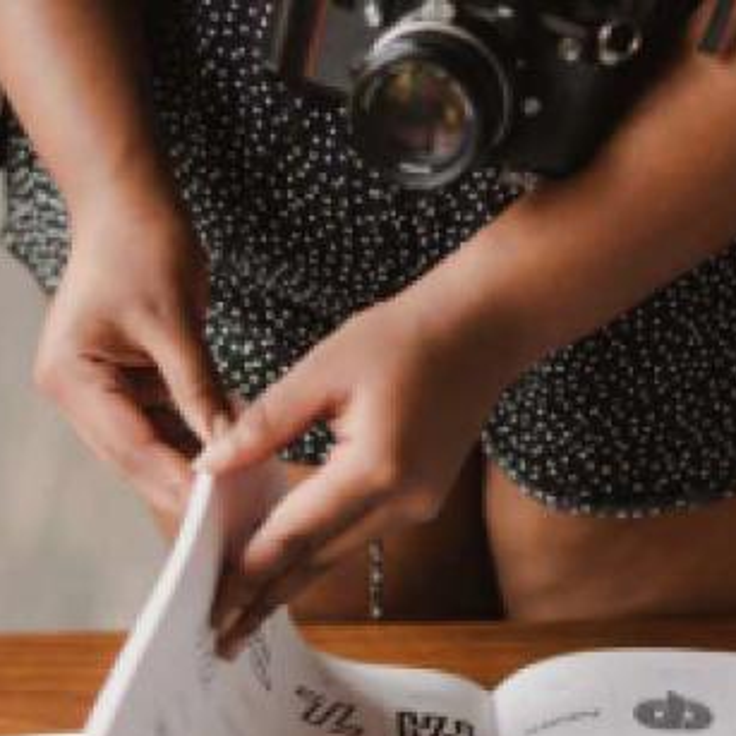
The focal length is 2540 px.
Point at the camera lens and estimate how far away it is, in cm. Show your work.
Position in the image: (427, 104)
Edge pixels: (394, 181), (461, 27)
Apparent span = √((461 - 394)² + (181 - 27)²) = 168 px
Actual span ≈ 6.2 cm
Distance = focal length · actual span / apparent span = 2540 · 6.2 / 168 = 93.7 cm
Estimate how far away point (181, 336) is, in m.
1.059
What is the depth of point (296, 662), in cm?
105.2
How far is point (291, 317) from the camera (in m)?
1.220
